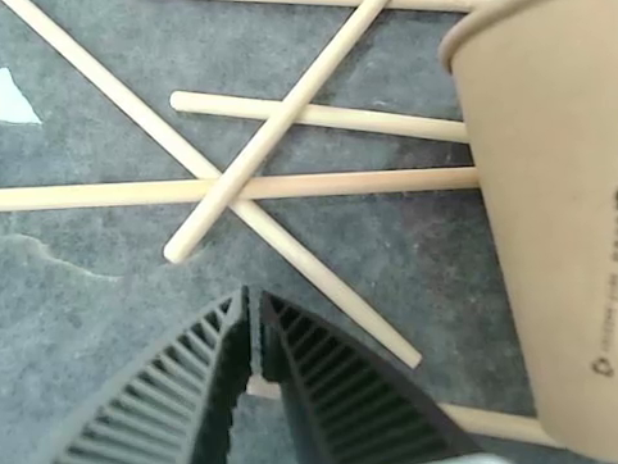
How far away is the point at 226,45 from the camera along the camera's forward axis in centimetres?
17.1

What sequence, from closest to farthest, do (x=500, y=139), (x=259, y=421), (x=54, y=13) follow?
(x=500, y=139) < (x=259, y=421) < (x=54, y=13)

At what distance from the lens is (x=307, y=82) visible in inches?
6.42

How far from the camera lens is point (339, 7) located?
174mm

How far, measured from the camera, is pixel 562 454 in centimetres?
14.6

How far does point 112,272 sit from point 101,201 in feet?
0.064

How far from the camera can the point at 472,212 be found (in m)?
0.160

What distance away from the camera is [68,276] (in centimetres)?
15.4

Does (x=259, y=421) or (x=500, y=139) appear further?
(x=259, y=421)

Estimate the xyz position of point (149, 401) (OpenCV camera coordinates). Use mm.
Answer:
(-25, 26, 91)

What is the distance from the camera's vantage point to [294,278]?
155 mm

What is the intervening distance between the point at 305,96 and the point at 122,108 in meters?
0.052

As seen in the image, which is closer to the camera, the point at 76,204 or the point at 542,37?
the point at 542,37

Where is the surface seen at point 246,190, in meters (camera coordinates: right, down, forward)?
(-0.017, -0.011, 0.157)

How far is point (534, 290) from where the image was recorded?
0.109 metres

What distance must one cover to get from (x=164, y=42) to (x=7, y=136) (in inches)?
2.06

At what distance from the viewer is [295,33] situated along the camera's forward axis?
17.2 centimetres

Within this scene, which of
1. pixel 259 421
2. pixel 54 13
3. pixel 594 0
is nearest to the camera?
pixel 594 0

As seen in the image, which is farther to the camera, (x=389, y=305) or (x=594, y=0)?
(x=389, y=305)

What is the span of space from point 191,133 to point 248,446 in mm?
85

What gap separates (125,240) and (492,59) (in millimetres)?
104

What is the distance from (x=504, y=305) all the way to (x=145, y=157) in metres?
0.106

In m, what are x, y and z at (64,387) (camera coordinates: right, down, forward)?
(-0.062, 0.039, 0.147)
